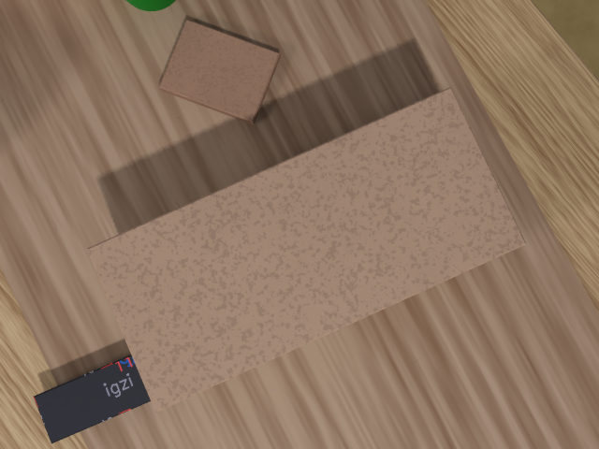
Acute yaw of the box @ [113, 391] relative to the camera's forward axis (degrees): 68 deg
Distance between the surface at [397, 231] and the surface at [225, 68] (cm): 15 cm
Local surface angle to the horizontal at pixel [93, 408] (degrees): 0 deg
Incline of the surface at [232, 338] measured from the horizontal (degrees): 0 deg
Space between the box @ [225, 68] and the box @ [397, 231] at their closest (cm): 4 cm
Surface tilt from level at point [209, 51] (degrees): 0 deg
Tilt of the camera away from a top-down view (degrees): 5 deg
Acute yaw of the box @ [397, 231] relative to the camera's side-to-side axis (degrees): 24 deg
